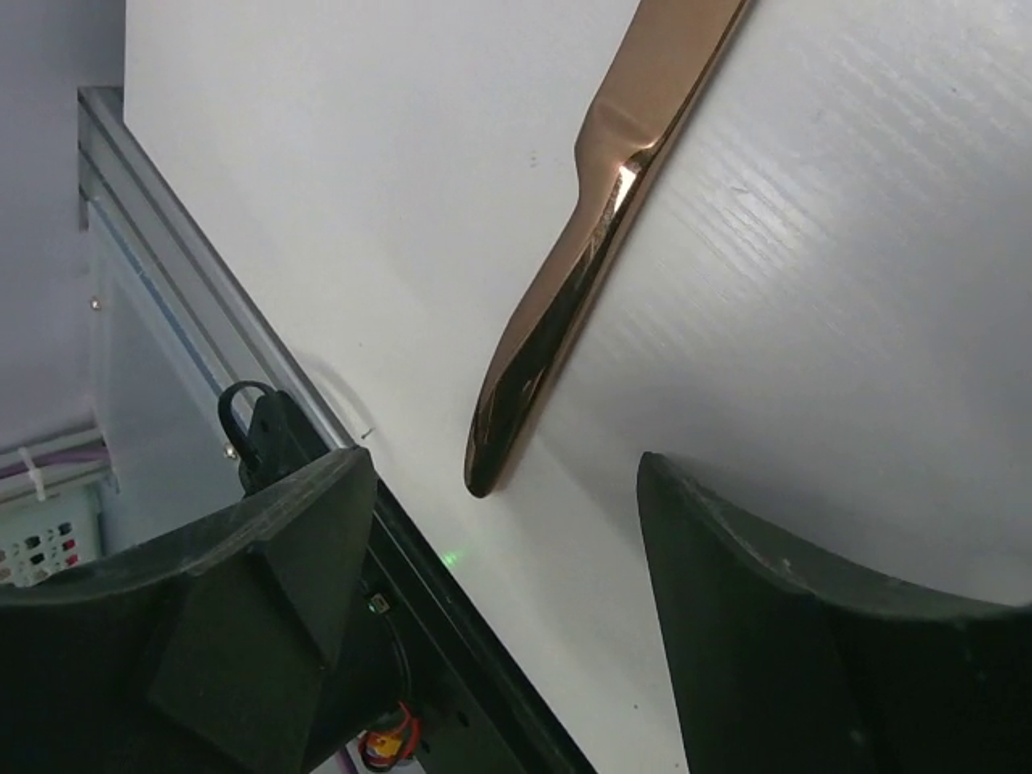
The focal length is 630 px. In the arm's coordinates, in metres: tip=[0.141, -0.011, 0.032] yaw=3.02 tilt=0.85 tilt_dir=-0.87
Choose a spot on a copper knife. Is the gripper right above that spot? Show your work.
Copper knife: at (674, 39)
Going straight down, the gripper lands at: (566, 430)
Error right in the image ≈ 0.024 m
Error up in the image ≈ 0.089 m
Image right, in the arm's axes = (cos(yaw), sin(yaw)) = (cos(3.02), sin(3.02)) = (-0.993, 0.121)
Image up, in the arm's axes = (-sin(yaw), cos(yaw)) = (-0.121, -0.993)
Move = error right × image right + error up × image up = 0.024 × (-0.993, 0.121) + 0.089 × (-0.121, -0.993) = (-0.035, -0.085) m
Goal = tip + move = (0.141, -0.011) + (-0.035, -0.085) = (0.106, -0.096) m
Length of the move = √((-0.035)² + (-0.085)²) = 0.092 m
Lined up (within 0.02 m)? 0.092 ≥ 0.02, so no
